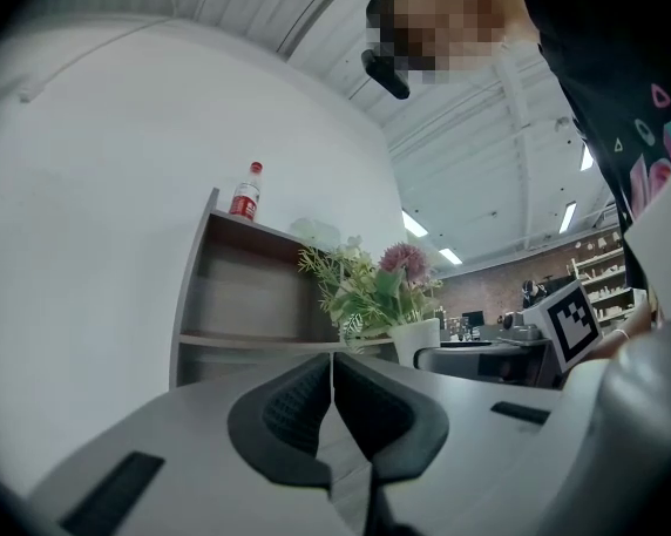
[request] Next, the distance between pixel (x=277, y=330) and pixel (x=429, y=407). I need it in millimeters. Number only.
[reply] 357
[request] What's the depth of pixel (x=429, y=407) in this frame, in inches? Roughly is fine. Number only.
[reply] 2
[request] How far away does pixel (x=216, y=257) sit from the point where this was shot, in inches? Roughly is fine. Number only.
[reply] 12
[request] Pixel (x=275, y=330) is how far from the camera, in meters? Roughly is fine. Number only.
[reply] 0.35
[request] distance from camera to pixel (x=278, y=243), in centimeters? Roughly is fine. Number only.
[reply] 34
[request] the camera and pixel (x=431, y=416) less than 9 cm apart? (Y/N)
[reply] Y
